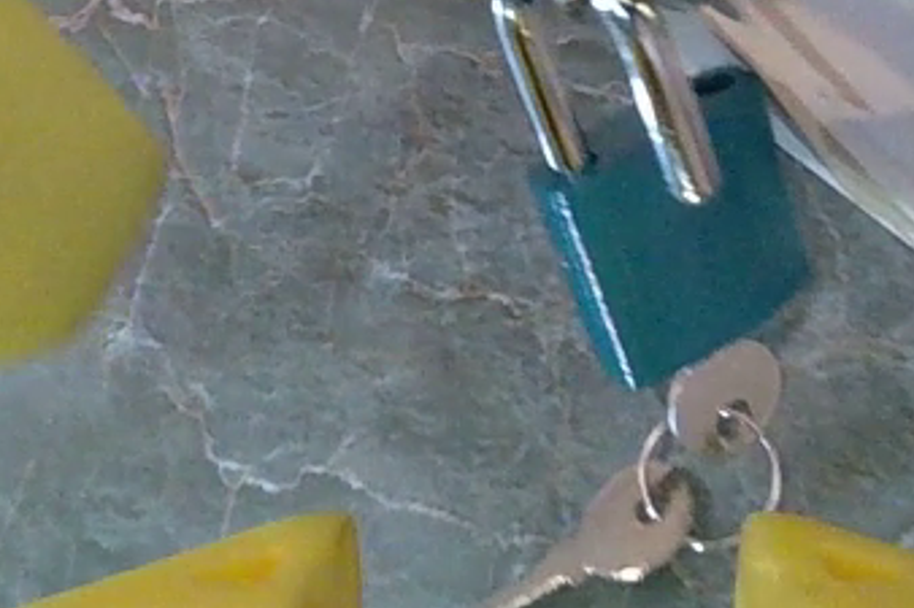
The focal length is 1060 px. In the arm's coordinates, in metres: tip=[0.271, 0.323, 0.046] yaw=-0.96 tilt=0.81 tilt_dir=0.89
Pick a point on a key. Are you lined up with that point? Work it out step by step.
Key: pixel (742, 376)
Where the gripper would land if lowered straight down: (620, 552)
Offset right in the picture ≈ 0.015 m
Offset up in the picture ≈ 0.020 m
Picture right, in the arm's axes = (cos(yaw), sin(yaw)) = (cos(-0.96), sin(-0.96)) = (0.574, -0.819)
Picture up, in the arm's axes = (-sin(yaw), cos(yaw)) = (0.819, 0.574)
Move = offset right × picture right + offset up × picture up = 0.015 × (0.574, -0.819) + 0.020 × (0.819, 0.574) = (0.025, -0.001) m
Target = tip + move = (0.271, 0.323) + (0.025, -0.001) = (0.296, 0.322) m
Distance to move = √(0.025² + (-0.001)²) = 0.025 m
Lined up (within 0.02 m)? 0.025 ≥ 0.02, so no
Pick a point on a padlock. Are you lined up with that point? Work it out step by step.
Padlock: pixel (634, 214)
Where the gripper would land if lowered straight down: (620, 552)
Offset right in the picture ≈ 0.009 m
Offset up in the picture ≈ 0.032 m
Picture right, in the arm's axes = (cos(yaw), sin(yaw)) = (cos(-0.96), sin(-0.96)) = (0.574, -0.819)
Picture up, in the arm's axes = (-sin(yaw), cos(yaw)) = (0.819, 0.574)
Move = offset right × picture right + offset up × picture up = 0.009 × (0.574, -0.819) + 0.032 × (0.819, 0.574) = (0.031, 0.011) m
Target = tip + move = (0.271, 0.323) + (0.031, 0.011) = (0.302, 0.334) m
Distance to move = √(0.031² + 0.011²) = 0.033 m
Lined up (within 0.02 m)? 0.033 ≥ 0.02, so no
